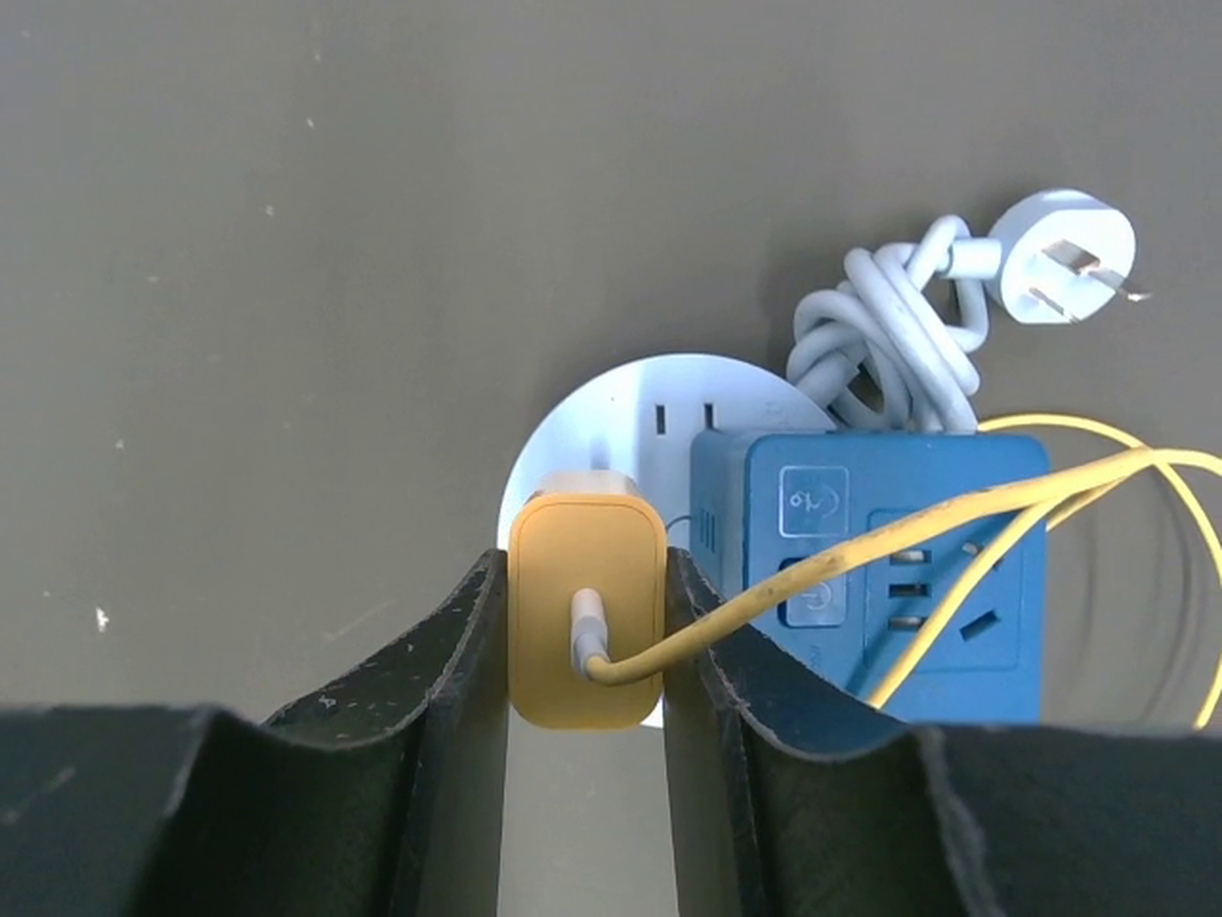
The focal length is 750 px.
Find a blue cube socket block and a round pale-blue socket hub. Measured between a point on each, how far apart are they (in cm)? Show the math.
Blue cube socket block: at (974, 675), depth ≈ 14.5 cm
Round pale-blue socket hub: at (629, 411), depth ≈ 19.8 cm
Difference across the image ≈ 8.6 cm
Depth difference = 19.8 − 14.5 = 5.3 cm
Distance = √(difference across the image² + depth difference²) = √(8.6² + 5.3²) = 10.1 cm
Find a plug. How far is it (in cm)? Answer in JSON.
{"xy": [583, 614], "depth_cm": 12.3}
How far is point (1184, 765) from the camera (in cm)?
3.3
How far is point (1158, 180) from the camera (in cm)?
23.3
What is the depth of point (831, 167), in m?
0.227
